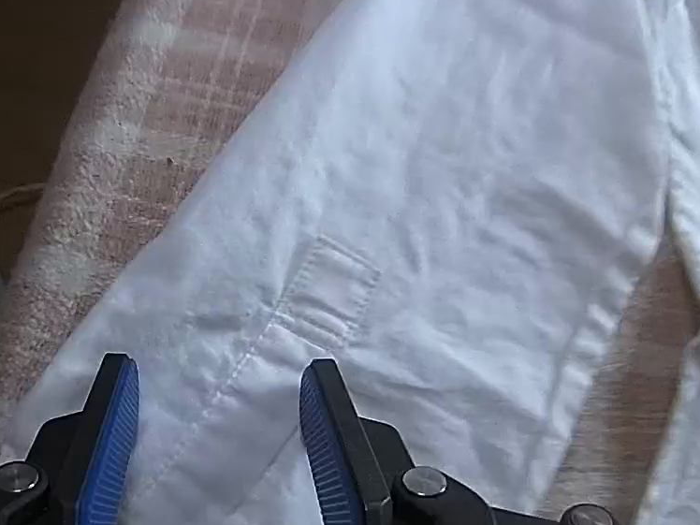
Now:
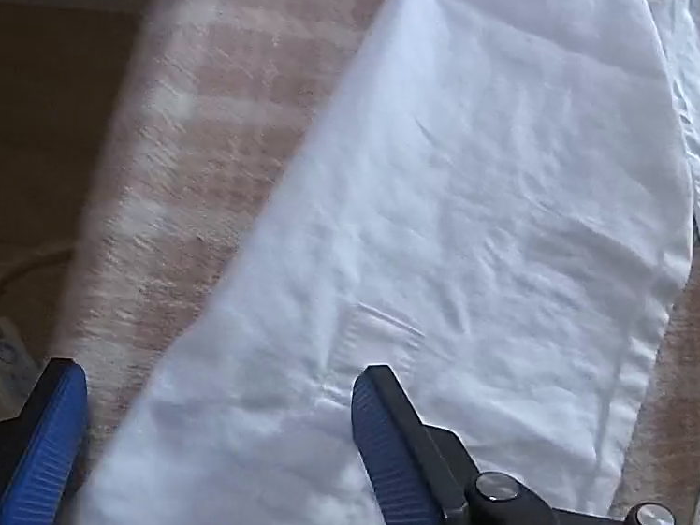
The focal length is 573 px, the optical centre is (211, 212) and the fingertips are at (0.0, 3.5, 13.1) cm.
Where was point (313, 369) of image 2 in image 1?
[268, 295]
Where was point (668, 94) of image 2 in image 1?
[650, 78]
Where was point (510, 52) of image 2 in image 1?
[496, 18]
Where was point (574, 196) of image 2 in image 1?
[545, 158]
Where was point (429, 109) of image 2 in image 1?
[407, 60]
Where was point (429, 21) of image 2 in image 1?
out of view
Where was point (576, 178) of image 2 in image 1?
[548, 142]
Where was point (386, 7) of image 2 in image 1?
out of view
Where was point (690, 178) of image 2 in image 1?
[664, 160]
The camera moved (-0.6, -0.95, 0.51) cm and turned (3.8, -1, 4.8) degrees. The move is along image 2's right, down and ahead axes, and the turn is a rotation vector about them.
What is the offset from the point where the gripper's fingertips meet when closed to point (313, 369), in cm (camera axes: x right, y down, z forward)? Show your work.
In image 1: (268, 295)
Lens distortion: too large to triangulate
Depth by eye ≈ 12.4 cm
Right of the camera = (x - centre x) · depth / focal length = (313 - 211) · 12.4 / 573 = 2.2 cm
Down from the camera = (y - centre y) · depth / focal length = (369 - 212) · 12.4 / 573 = 3.4 cm
Offset = (right, down, depth) - fingertips = (2.2, 3.4, 12.4) - (0.0, 3.5, 13.1) = (2.2, -0.1, -0.7) cm
Between the fingers? maybe
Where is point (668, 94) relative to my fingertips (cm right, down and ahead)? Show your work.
In image 1: (650, 78)
Lens distortion: too large to triangulate
Depth by eye ≈ 14.8 cm
Right of the camera ≈ 15.8 cm
Down from the camera ≈ -4.1 cm
Offset = (right, down, depth) - fingertips = (15.8, -4.1, 14.8) - (0.0, 3.5, 13.1) = (15.8, -7.6, 1.7) cm
Between the fingers? no
